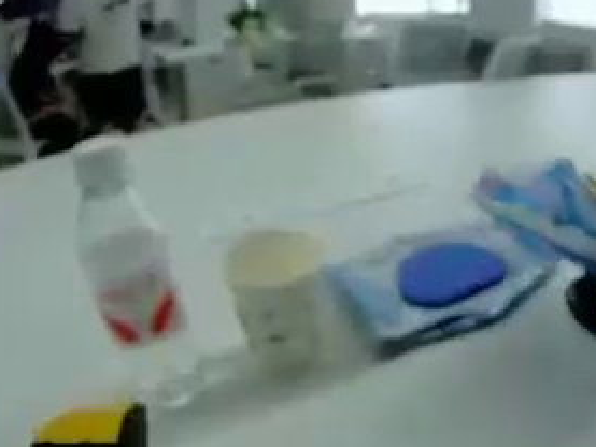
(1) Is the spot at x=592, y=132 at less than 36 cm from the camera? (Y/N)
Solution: N.
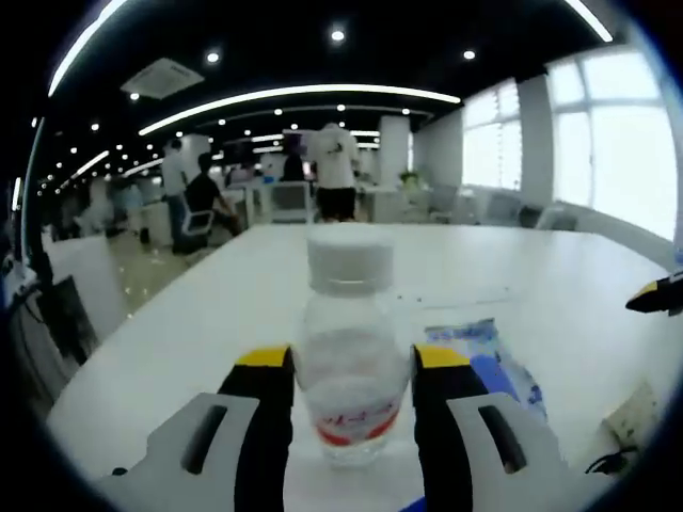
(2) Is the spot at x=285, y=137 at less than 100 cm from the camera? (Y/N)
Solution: N.
